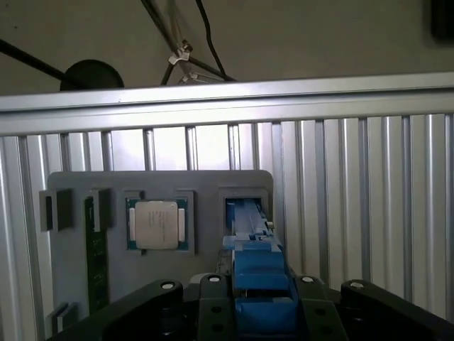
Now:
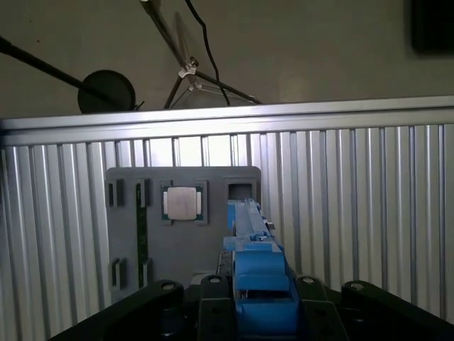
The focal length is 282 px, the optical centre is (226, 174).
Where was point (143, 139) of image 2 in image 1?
[102, 131]
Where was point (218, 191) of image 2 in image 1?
[209, 207]
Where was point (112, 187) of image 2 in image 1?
[51, 201]
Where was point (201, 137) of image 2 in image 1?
[187, 128]
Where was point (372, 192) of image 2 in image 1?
[433, 207]
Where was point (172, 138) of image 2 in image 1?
[145, 129]
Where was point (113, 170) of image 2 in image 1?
[56, 175]
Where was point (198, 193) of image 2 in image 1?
[181, 210]
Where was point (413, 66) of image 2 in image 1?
[433, 56]
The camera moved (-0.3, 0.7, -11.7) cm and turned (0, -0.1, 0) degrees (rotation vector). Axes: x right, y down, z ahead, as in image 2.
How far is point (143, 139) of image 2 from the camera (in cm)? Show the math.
Match in image 1: (102, 131)
Lens distortion: small
Corrected for the turn = (102, 131) rotated by (0, 0.1, 0) degrees = (103, 131)
Parallax in x = 103 - 143 = -40 px
Pixels from centre = 103 - 226 = -123 px
Depth = (focal length * move right - pixels from centre * move ahead) / parallax = (282 * (-0.3) - (-123) * (-11.7)) / (-40) = (-84.6 - 1439.1) / (-40) = -1523.7 / (-40) = 38.1 cm
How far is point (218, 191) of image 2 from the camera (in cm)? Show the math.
Match in image 1: (209, 207)
Lens distortion: small
Corrected for the turn = (209, 207) rotated by (0, 0.1, 0) degrees = (209, 207)
Parallax in y = 207 - 191 = 16 px
Pixels from centre = 207 - 174 = 33 px
Depth = (focal length * move down - pixels from centre * move ahead) / parallax = (282 * 0.7 - 33 * (-11.7)) / 16 = (197.4 - (-386.1)) / 16 = 583.5 / 16 = 36.5 cm
